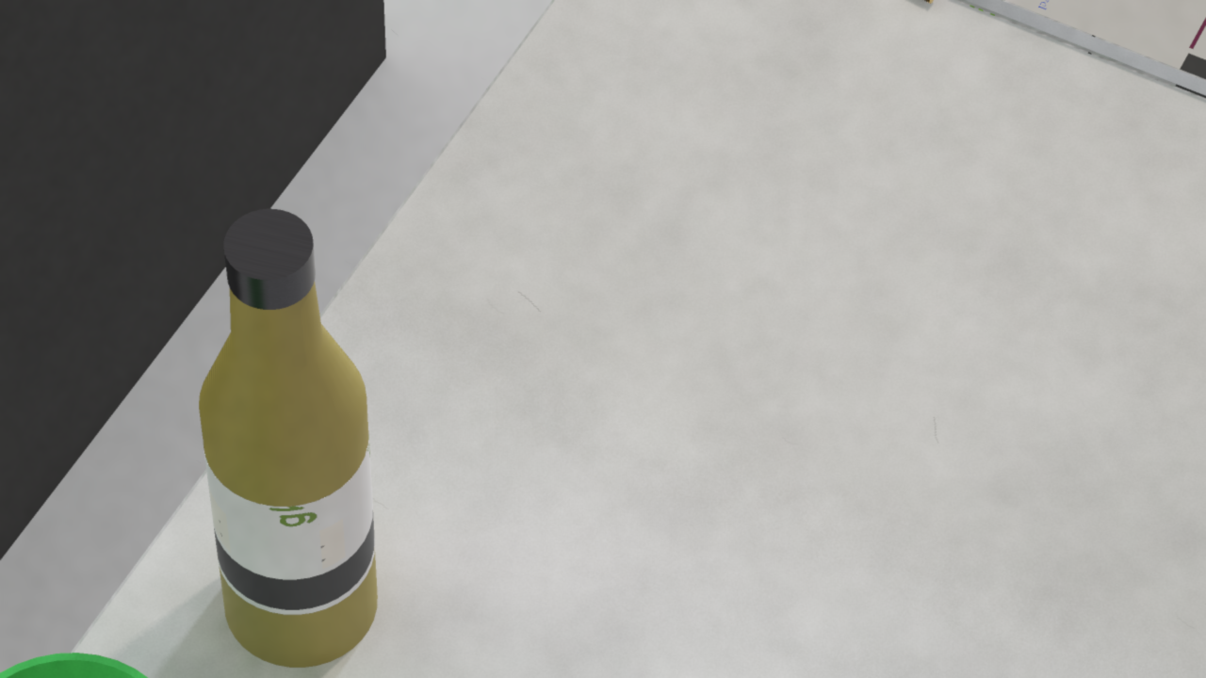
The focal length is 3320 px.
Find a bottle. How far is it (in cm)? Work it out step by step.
Position in the image: (287, 457)
Endpoints: (203, 447), (368, 428)
Size in the image = sqrt((368 - 203)^2 + (447 - 428)^2) = 166 px
True size ≈ 5.9 cm
Depth = focal length * true size / size in the image = 3320 * 5.9 / 166 = 118.0 cm
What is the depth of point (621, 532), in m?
1.32
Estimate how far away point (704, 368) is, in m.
1.37
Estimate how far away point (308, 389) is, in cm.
115.4
